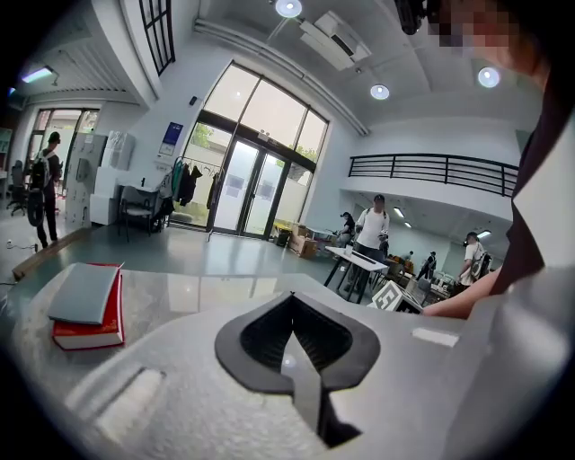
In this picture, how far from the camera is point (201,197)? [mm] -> 2723 mm.
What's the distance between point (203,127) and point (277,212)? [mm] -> 2819 mm.
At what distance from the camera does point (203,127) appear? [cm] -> 230.1 cm.
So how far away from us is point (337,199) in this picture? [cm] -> 452.4 cm.
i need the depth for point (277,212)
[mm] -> 3815 mm.
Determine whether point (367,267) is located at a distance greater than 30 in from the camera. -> Yes.
